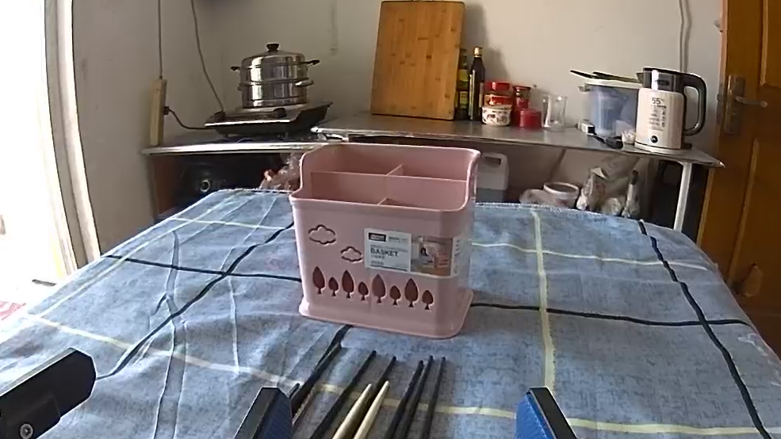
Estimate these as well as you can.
Can you measure the pink utensil basket at [384, 219] to the blue checked cloth at [612, 311]? Use inches.

Around 9.1 inches

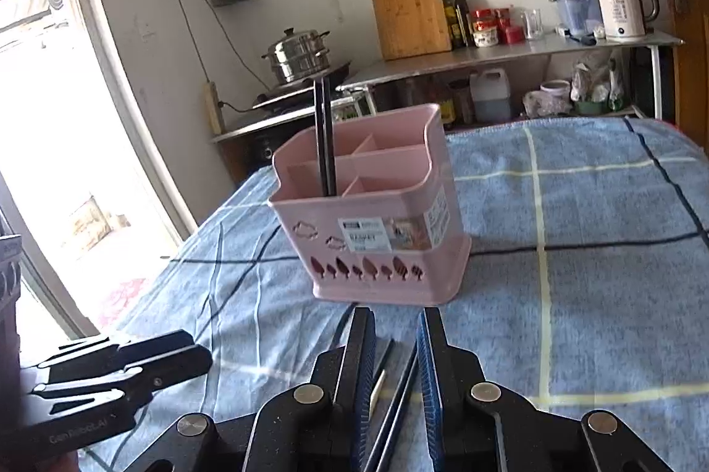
Can you measure the blue checked cloth at [619, 285] to the pink basket at [390, 240]? Use inches.

Around 7.3 inches

